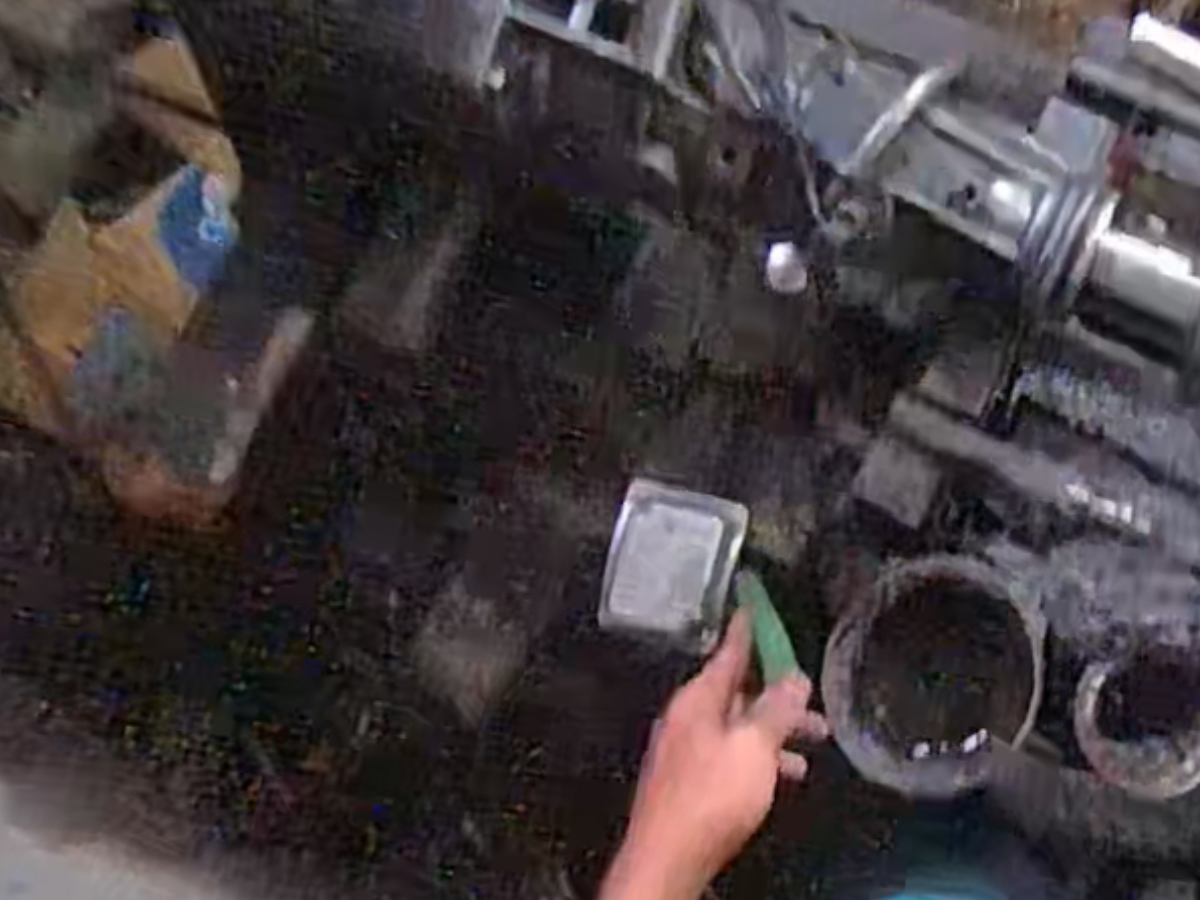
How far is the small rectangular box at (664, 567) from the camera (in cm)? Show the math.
Endpoints: (689, 489), (653, 644)
True size ≈ 9.2 cm
Size in the image = √((689 − 653)² + (644 − 489)²) = 159 px
Focal length ≈ 1280 px
Depth = focal length × true size ÷ size in the image = 1280 × 9.2 ÷ 159 = 74.1 cm
